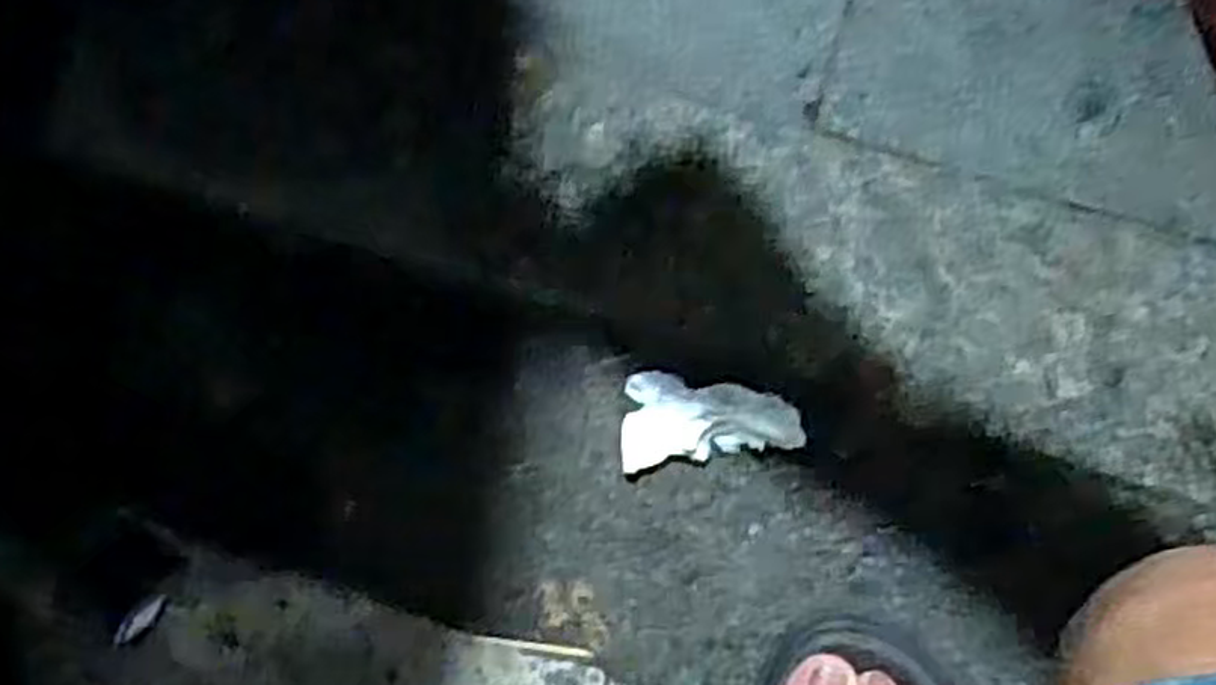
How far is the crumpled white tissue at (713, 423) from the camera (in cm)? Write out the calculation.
Edges: (619, 444), (801, 415)
True span ≈ 8.6 cm
Apparent span = √((801 − 619)² + (444 − 415)²) = 184 px
Focal length ≈ 1120 px
Distance = focal length × true span / apparent span = 1120 × 8.6 / 184 = 52.3 cm
